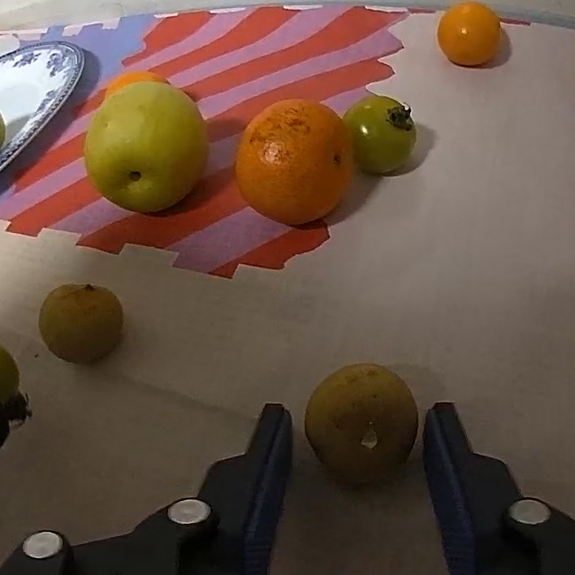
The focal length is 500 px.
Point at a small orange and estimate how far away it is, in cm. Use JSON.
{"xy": [293, 169], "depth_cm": 15.1}
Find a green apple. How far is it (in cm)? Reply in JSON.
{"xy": [144, 143], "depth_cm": 15.7}
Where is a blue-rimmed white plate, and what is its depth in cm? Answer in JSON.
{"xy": [32, 81], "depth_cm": 27.4}
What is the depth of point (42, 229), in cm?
18.9
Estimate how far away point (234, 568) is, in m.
0.068
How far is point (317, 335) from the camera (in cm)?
14.9
